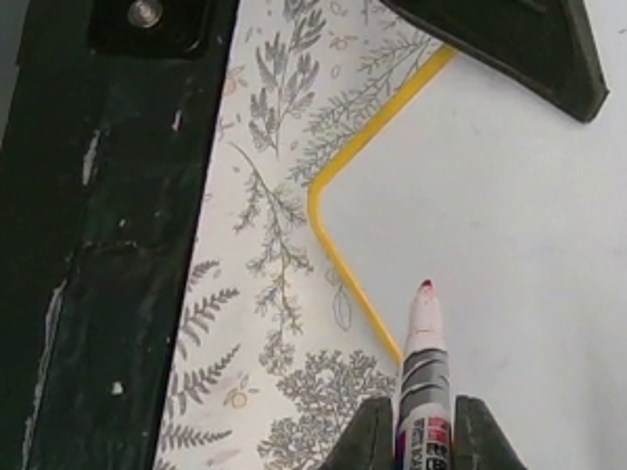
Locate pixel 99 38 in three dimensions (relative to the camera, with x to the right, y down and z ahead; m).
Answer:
(-0.119, -0.110, 0.500)

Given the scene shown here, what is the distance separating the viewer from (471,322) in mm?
304

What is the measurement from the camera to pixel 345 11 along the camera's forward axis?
47.0 centimetres

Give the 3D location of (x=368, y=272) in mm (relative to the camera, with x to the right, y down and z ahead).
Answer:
(23, 16, 340)

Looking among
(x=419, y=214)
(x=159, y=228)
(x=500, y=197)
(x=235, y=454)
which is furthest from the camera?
(x=159, y=228)

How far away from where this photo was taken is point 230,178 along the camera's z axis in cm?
45.3

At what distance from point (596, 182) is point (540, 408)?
0.275ft

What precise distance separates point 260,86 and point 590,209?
24.8 cm

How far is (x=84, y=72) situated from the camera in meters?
0.499

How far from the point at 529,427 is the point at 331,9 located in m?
0.277

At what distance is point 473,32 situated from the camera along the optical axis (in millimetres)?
271

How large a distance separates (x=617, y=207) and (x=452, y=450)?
0.157 meters

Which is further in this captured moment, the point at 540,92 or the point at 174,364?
the point at 174,364

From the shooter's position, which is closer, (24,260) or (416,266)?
(416,266)

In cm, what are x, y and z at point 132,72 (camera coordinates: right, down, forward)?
(-10.0, -9.1, 49.2)

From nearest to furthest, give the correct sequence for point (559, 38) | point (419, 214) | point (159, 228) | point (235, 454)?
point (559, 38) → point (419, 214) → point (235, 454) → point (159, 228)

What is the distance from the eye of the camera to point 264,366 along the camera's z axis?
41.5 cm

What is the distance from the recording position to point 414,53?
0.452 metres

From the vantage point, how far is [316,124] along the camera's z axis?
1.482 ft

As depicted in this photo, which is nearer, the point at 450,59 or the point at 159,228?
the point at 450,59

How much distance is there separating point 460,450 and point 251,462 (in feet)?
0.985

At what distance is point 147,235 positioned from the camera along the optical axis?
1.501 feet

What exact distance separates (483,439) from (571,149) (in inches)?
6.67
